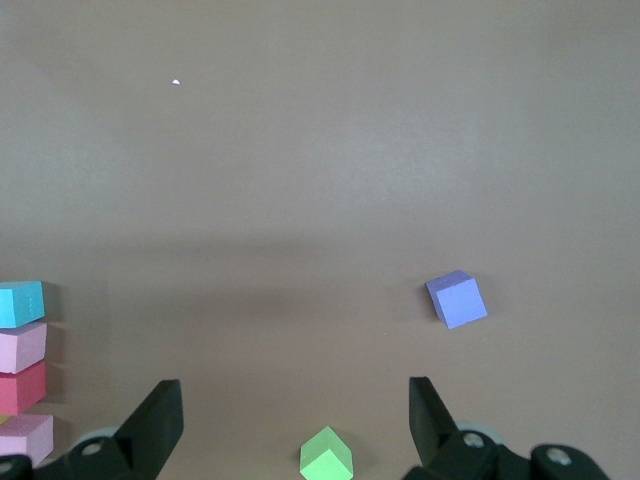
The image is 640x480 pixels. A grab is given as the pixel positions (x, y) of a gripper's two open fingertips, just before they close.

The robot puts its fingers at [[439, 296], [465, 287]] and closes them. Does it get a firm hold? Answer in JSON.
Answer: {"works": false, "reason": "too_narrow"}

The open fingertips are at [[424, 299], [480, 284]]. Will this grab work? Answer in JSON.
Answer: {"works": true}

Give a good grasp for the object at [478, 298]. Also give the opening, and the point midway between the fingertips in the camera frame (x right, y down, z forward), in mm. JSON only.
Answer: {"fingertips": [[426, 307], [483, 288]], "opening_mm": 89, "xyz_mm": [198, 84, 579]}

